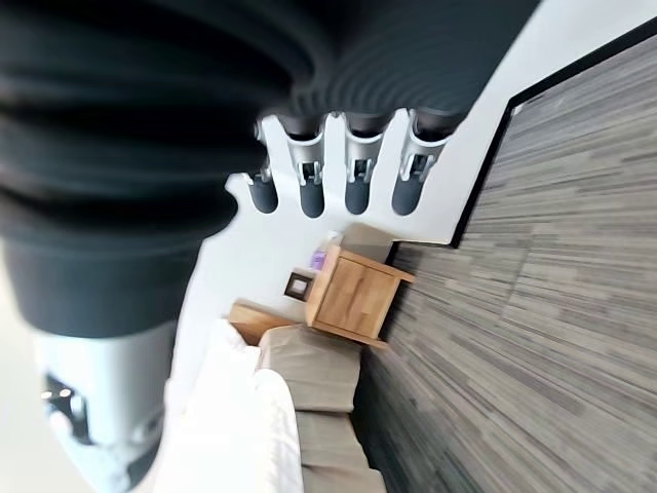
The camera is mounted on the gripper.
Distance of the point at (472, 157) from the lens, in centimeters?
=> 123.5 centimeters.
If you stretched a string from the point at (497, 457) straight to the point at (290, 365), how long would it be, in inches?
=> 26.8 inches.
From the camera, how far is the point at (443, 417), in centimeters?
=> 100.2 centimeters.
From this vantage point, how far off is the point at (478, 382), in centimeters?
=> 92.7 centimeters.
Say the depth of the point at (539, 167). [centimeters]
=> 100.2 centimeters.
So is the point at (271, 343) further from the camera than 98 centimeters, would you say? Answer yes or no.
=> Yes.
